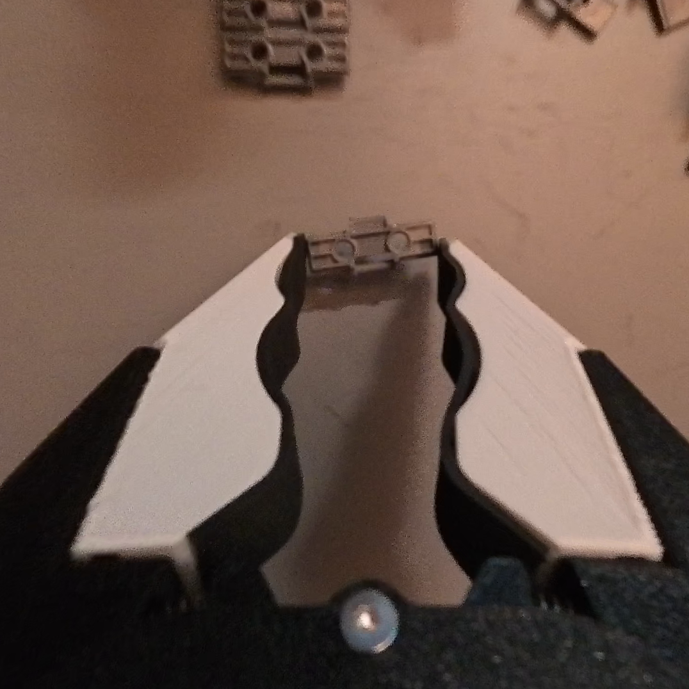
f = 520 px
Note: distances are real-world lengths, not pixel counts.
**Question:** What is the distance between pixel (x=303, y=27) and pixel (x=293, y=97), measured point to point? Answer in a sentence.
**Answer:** That's roughly 2.0 cm.

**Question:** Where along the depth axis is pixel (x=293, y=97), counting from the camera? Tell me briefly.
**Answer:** Maybe 15.5 cm.

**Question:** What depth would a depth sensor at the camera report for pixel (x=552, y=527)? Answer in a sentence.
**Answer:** I'd say 6.6 cm.

